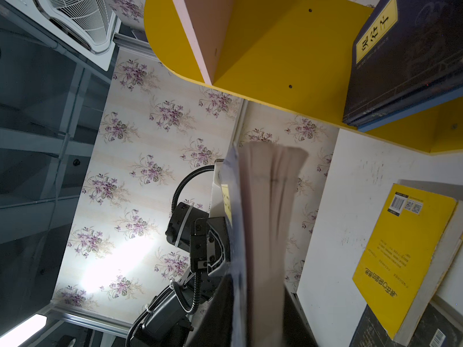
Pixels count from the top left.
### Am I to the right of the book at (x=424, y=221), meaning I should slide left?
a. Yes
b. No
b. No

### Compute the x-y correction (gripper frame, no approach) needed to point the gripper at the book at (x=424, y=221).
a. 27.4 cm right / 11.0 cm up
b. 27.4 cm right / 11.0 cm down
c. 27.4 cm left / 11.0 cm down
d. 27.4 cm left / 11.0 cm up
b. 27.4 cm right / 11.0 cm down

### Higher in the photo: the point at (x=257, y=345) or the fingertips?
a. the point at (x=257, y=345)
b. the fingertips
b. the fingertips

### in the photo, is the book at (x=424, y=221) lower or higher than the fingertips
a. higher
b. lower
a. higher

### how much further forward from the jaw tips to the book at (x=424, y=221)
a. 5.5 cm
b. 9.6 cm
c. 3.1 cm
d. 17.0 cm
d. 17.0 cm

